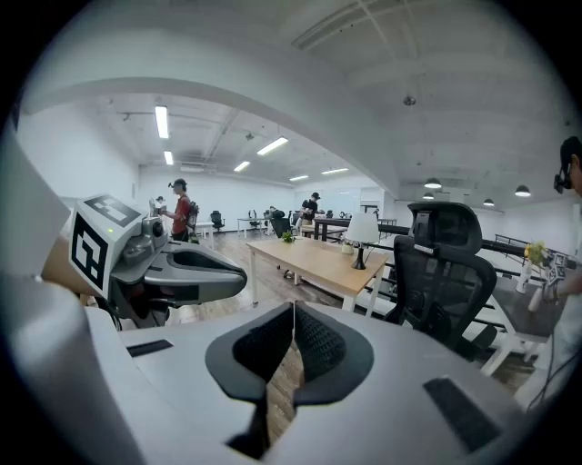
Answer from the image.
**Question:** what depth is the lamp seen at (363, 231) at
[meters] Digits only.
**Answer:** 0.78

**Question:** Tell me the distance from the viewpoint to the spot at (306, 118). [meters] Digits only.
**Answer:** 1.47

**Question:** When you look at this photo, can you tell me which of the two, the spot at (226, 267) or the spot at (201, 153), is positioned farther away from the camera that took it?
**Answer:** spot at (201, 153)

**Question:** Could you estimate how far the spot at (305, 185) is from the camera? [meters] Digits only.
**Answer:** 6.48

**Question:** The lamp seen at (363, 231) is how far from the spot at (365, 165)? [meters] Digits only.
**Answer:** 2.74

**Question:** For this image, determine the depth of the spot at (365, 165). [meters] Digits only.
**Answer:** 2.72

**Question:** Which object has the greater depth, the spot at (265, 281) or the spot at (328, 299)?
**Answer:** spot at (265, 281)

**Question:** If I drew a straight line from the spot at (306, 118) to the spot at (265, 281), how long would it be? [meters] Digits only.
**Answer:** 2.50

